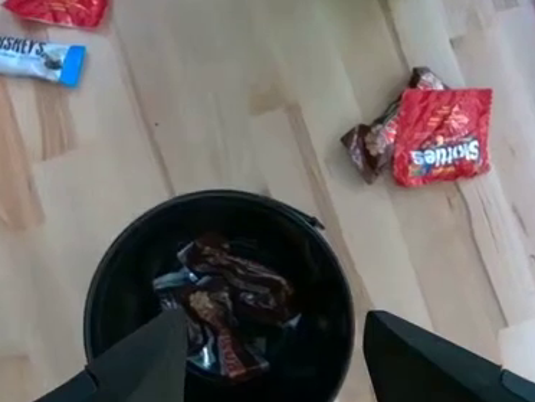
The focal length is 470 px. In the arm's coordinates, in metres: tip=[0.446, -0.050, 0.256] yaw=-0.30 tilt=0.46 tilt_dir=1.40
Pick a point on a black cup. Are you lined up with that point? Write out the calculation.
Black cup: pixel (111, 290)
Going straight down, the gripper lands at: (280, 314)
Offset right in the picture ~ -0.099 m
Offset up in the picture ~ 0.015 m
Picture right, in the arm's axes = (cos(yaw), sin(yaw)) = (cos(-0.30), sin(-0.30)) = (0.955, -0.296)
Picture up, in the arm's axes = (-sin(yaw), cos(yaw)) = (0.296, 0.955)
Move = offset right * picture right + offset up * picture up = -0.099 * (0.955, -0.296) + 0.015 * (0.296, 0.955) = (-0.090, 0.044) m
Goal = tip + move = (0.446, -0.050) + (-0.090, 0.044) = (0.356, -0.006) m
Length of the move = sqrt((-0.090)**2 + 0.044**2) = 0.100 m
Lined up (within 0.02 m)? 0.100 >= 0.02, so no
